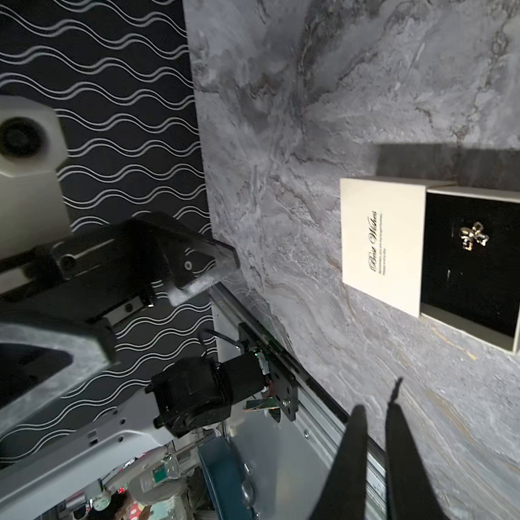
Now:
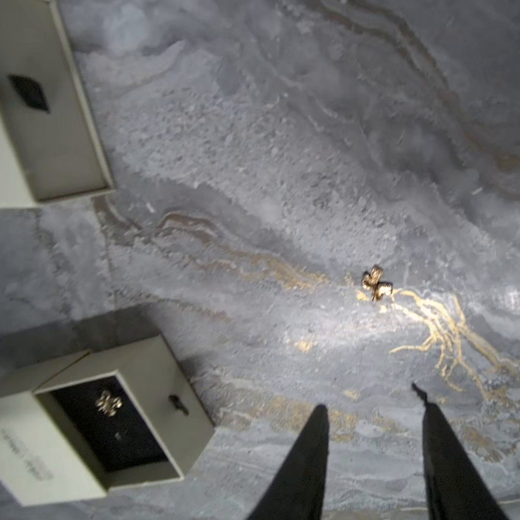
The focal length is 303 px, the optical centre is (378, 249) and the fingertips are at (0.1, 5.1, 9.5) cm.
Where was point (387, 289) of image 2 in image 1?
out of view
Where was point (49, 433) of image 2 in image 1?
[416, 233]
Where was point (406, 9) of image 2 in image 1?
out of view
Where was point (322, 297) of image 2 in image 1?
out of view
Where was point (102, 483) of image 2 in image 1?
[421, 304]
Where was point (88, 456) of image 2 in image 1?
[424, 273]
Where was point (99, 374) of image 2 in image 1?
[510, 198]
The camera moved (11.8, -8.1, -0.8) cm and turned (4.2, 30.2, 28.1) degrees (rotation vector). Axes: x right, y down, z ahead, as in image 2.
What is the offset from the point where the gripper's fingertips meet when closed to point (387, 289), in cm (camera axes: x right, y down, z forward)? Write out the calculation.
Same point in image 1: out of view, so can't triangulate
Estimated depth ≈ 15.6 cm
Right of the camera ≈ 0.5 cm
Down from the camera ≈ 1.9 cm
Offset = (right, down, depth) − fingertips = (0.5, 1.9, 15.6) − (0.1, 5.1, 9.5) = (0.4, -3.2, 6.1) cm
Would the fingertips close on that exact spot? no
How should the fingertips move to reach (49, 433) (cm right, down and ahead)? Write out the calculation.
Same point in image 1: (416, 233)
Lens distortion: small
Without the rotation = (416, 233) rotated by (-4.2, -30.2, -28.1) degrees = (248, 279)
Parallax in x = 248 − 49 = 199 px
Pixels from centre = 248 − 378 = -130 px
Depth = (focal length × move right − pixels from centre × move ahead) / parallax = (303 × 11.8 − (-130) × (-0.8)) / 199 = (3575.4 − 104) / 199 = 3471.4 / 199 = 17.4 cm
Right of the camera ≈ -18.9 cm
Down from the camera ≈ 9.9 cm
Offset = (right, down, depth) − fingertips = (-18.9, 9.9, 17.4) − (0.1, 5.1, 9.5) = (-19.0, 4.8, 7.9) cm
Would the fingertips close on that exact spot? no
